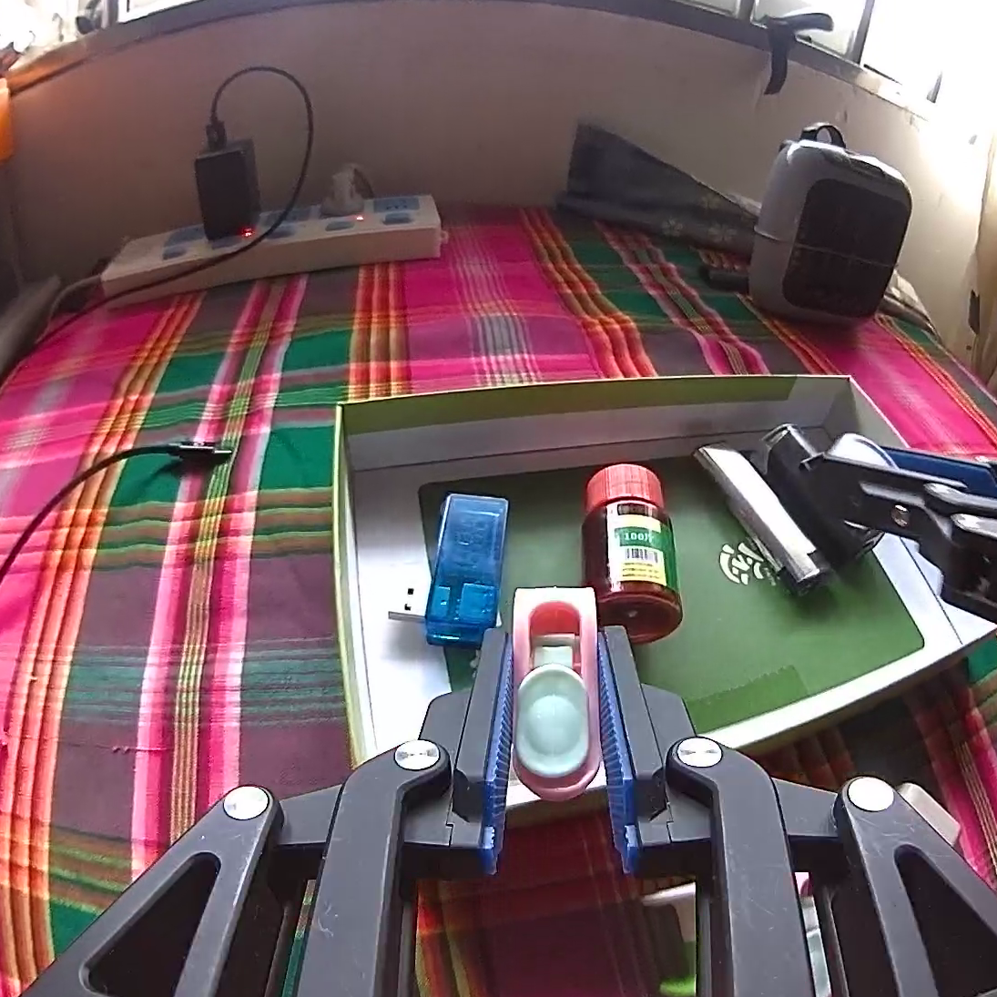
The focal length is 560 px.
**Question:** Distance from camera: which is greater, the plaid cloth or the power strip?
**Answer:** The power strip.

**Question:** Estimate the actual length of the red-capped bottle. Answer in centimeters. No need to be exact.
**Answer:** About 6 cm.

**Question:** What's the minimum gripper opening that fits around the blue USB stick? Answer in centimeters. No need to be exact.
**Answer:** About 2 cm.

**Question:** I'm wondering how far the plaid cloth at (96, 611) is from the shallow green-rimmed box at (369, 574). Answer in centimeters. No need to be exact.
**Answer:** About 11 cm.

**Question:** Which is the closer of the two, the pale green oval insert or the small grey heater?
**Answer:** The pale green oval insert.

